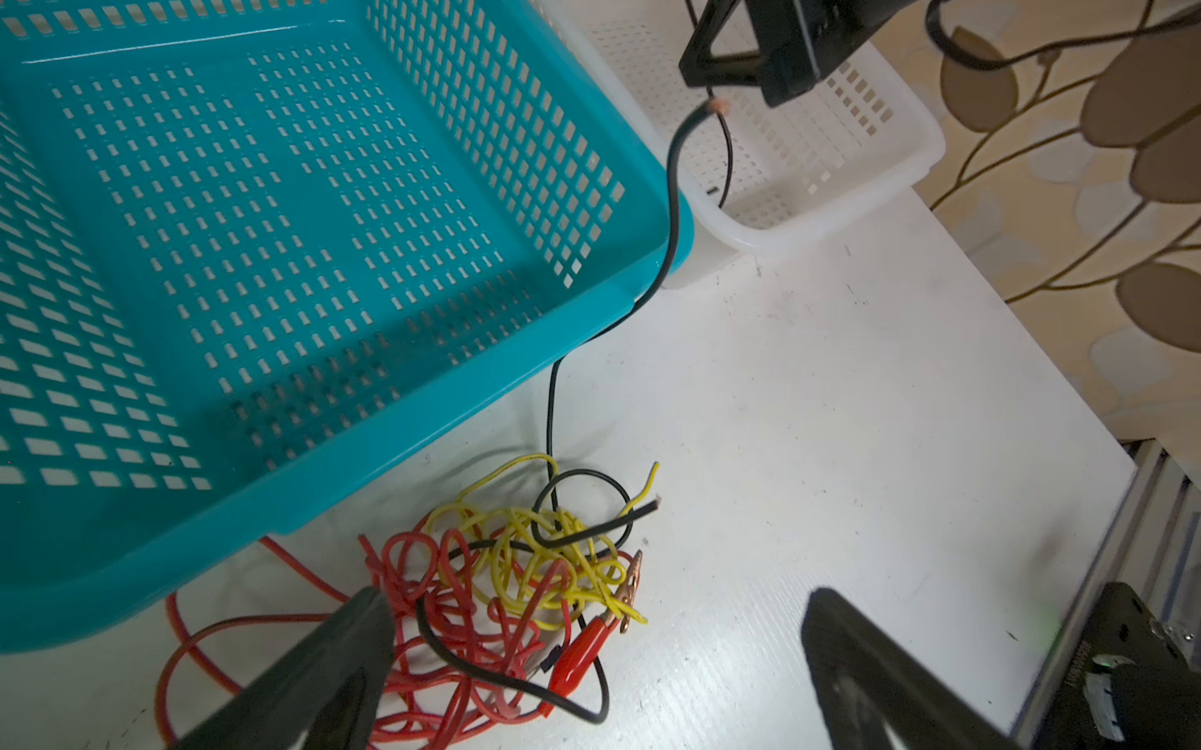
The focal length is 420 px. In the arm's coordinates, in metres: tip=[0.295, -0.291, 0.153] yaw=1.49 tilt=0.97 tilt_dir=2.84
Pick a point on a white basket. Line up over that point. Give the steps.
White basket: at (832, 152)
Going straight down, the gripper lands at: (526, 609)
Error right in the image ≈ 0.237 m
Error up in the image ≈ 0.328 m
Image right, in the arm's axes = (cos(yaw), sin(yaw)) = (cos(1.49), sin(1.49)) = (0.081, 0.997)
Image up, in the arm's axes = (-sin(yaw), cos(yaw)) = (-0.997, 0.081)
Move = error right * image right + error up * image up = 0.237 * (0.081, 0.997) + 0.328 * (-0.997, 0.081) = (-0.308, 0.263) m
New position = tip + move = (0.295, -0.291) + (-0.308, 0.263) = (-0.013, -0.028) m
Length of the move = sqrt((-0.308)^2 + 0.263^2) = 0.405 m
Lined up to begin with (within 0.02 m)? 0.405 >= 0.02, so no
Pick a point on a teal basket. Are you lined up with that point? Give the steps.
Teal basket: at (331, 209)
Going straight down, the gripper lands at: (526, 609)
Error right in the image ≈ -0.131 m
Error up in the image ≈ 0.206 m
Image right, in the arm's axes = (cos(yaw), sin(yaw)) = (cos(1.49), sin(1.49)) = (0.081, 0.997)
Image up, in the arm's axes = (-sin(yaw), cos(yaw)) = (-0.997, 0.081)
Move = error right * image right + error up * image up = -0.131 * (0.081, 0.997) + 0.206 * (-0.997, 0.081) = (-0.216, -0.114) m
New position = tip + move = (0.295, -0.291) + (-0.216, -0.114) = (0.079, -0.405) m
Length of the move = sqrt((-0.216)^2 + (-0.114)^2) = 0.244 m
Lined up (within 0.02 m)? 0.244 >= 0.02, so no
